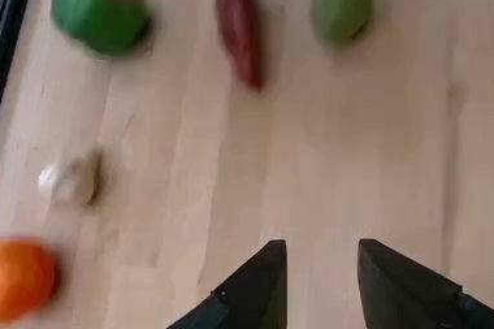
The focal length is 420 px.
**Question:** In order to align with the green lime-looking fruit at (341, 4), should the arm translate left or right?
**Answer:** Right

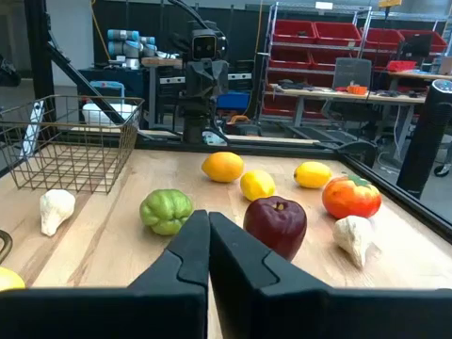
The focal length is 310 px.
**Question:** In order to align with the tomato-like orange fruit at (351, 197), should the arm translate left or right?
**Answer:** Right

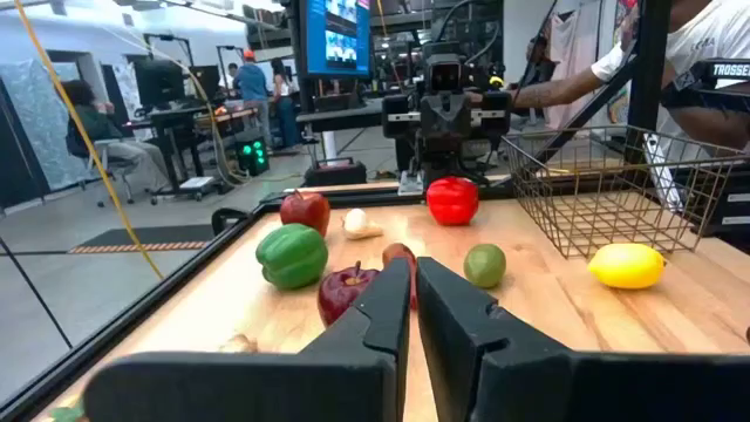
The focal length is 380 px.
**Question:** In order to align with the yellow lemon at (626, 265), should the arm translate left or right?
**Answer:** Right

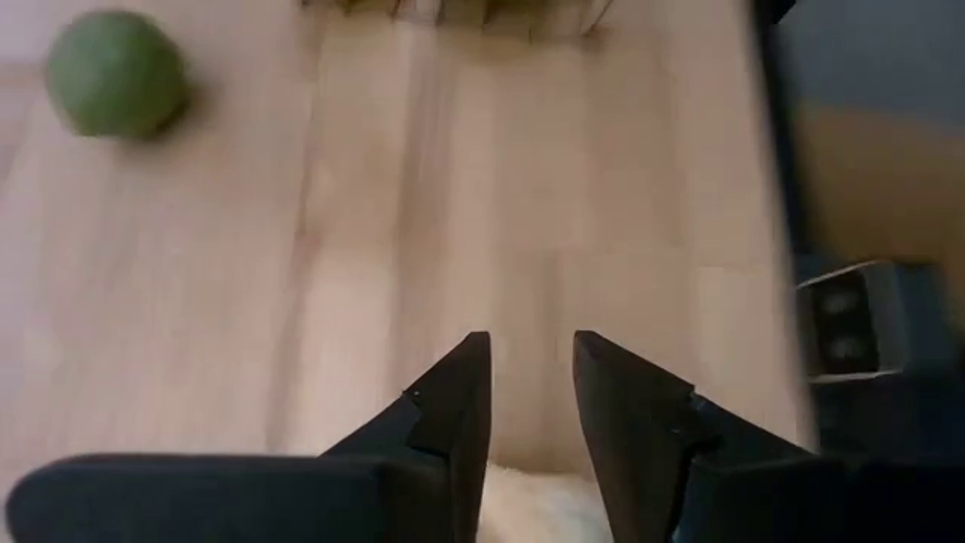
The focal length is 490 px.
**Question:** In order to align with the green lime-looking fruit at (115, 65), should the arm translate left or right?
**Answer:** Left

